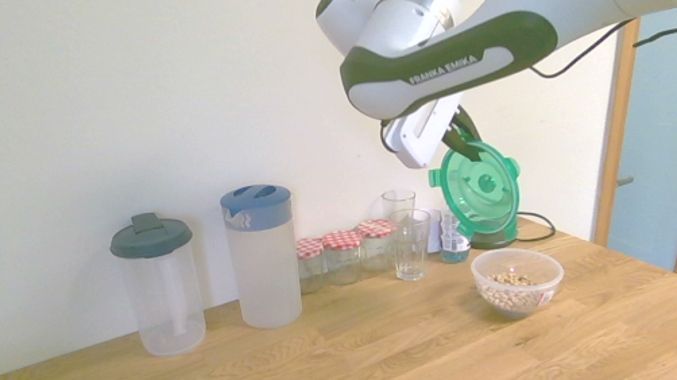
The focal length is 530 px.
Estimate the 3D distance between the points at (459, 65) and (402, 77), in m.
0.067
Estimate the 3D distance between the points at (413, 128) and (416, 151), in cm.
3.3
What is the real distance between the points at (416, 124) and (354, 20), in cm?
17.5
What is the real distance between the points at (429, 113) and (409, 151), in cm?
6.5
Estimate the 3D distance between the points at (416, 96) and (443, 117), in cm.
22.2
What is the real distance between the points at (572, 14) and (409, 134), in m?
0.325
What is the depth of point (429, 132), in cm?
77.7
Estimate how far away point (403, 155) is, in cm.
77.4
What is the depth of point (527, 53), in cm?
47.5
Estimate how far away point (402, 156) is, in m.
0.780
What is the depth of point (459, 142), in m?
0.843
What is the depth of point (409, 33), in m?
0.589
